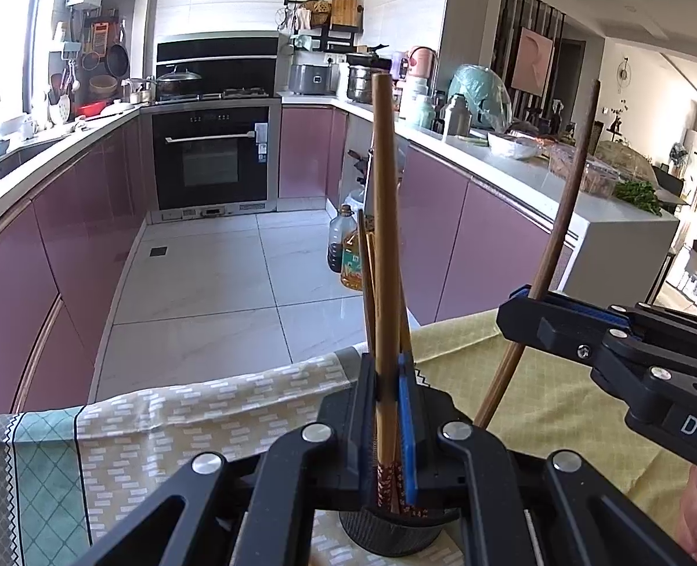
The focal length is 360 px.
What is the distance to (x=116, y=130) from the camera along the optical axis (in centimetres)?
136.1

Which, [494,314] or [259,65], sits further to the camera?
[259,65]

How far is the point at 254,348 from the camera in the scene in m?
1.349

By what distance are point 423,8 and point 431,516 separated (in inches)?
80.64

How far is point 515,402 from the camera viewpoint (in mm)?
322

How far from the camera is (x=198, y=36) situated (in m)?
1.856

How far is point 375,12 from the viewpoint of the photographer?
1.962m

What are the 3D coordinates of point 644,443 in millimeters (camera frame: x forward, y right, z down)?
(256, 311, 180)

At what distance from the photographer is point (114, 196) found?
1.415 m

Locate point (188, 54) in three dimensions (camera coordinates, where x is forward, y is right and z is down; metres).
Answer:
(1.895, -1.136, -1.527)

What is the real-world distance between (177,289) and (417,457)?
1.743m

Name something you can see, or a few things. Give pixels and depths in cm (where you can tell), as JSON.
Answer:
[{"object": "light chopstick", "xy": [385, 221]}, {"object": "tablecloth", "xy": [179, 418], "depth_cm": 26.8}]

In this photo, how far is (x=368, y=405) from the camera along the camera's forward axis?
0.299 ft

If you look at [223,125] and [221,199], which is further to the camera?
[221,199]

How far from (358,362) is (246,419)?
0.404 ft

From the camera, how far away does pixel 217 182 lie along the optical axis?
6.990ft

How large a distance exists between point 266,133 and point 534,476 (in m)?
2.262

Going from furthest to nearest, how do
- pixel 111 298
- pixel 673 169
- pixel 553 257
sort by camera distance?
1. pixel 673 169
2. pixel 111 298
3. pixel 553 257
